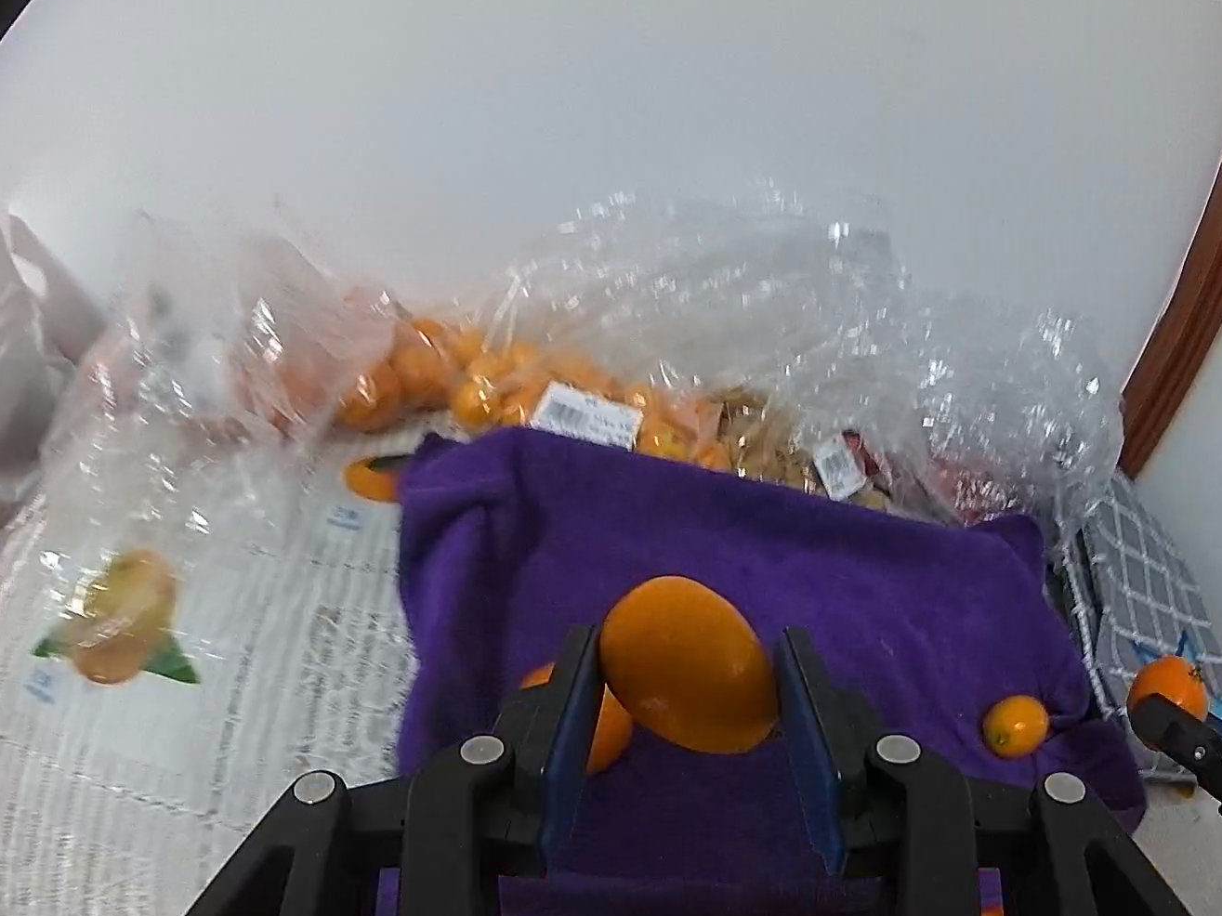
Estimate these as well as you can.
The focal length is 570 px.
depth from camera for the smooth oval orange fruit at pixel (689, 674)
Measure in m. 0.107m
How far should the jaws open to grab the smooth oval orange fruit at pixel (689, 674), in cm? 3.1cm
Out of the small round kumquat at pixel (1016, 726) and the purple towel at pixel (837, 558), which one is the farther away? the purple towel
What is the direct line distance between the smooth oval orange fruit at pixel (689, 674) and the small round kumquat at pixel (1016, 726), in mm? 210mm
